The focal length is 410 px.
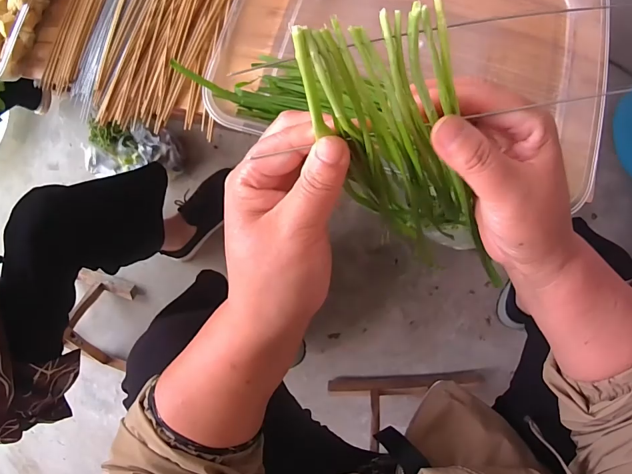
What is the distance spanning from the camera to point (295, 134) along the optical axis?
0.687 feet

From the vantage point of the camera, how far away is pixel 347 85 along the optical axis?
0.176m

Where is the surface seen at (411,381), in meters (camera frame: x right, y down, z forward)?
(0.201, 0.320, 0.839)

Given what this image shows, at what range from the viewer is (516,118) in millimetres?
190

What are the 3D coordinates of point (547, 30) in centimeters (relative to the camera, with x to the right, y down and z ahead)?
(24.5, -20.4, 33.8)

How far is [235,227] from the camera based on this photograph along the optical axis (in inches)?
9.00

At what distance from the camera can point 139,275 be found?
3.104 ft

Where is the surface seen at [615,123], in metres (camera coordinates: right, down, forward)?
(0.653, -0.213, 0.693)

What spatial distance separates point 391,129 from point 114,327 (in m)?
0.972

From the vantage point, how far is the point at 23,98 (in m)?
0.742

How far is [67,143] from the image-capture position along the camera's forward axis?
96.7cm

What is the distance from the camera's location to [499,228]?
20.4 centimetres

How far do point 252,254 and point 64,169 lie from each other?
1026 millimetres

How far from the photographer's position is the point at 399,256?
2.756 ft
